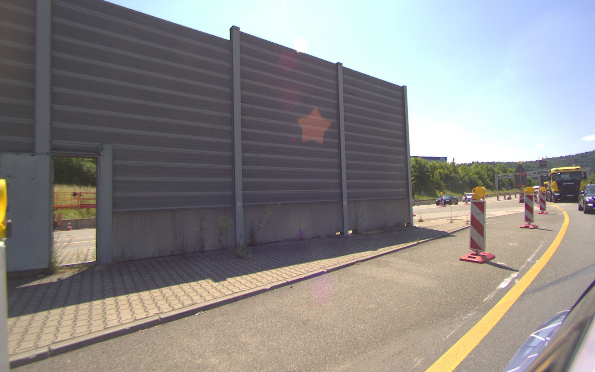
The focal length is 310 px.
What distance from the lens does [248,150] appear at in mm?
8423

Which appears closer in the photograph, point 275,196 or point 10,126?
point 10,126

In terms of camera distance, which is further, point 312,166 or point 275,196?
point 312,166

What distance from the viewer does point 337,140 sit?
416 inches

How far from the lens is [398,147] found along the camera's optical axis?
1270 cm

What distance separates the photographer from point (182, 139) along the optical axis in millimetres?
7333

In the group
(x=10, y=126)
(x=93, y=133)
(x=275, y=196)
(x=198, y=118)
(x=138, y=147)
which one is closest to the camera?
(x=10, y=126)

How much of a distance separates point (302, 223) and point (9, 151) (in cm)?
677

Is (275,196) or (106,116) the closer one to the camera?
(106,116)

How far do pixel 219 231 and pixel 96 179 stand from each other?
2.84 m

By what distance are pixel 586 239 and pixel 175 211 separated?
37.3ft

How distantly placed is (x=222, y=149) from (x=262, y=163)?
4.06ft

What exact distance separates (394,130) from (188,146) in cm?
854

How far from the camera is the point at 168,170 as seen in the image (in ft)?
23.2

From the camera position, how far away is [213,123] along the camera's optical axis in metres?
7.84

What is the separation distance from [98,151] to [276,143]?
443cm

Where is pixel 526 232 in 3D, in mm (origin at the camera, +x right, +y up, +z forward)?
(7854, -1608, 10392)

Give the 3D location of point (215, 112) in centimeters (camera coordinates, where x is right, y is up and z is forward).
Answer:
(-200, 171, 787)

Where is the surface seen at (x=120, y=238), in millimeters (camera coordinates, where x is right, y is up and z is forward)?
(-3575, -1122, 6349)

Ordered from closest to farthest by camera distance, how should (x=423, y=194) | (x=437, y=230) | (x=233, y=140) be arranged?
(x=233, y=140) → (x=437, y=230) → (x=423, y=194)

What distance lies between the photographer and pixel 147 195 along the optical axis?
678 centimetres

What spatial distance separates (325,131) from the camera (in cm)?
1024

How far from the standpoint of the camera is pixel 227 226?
6791 mm
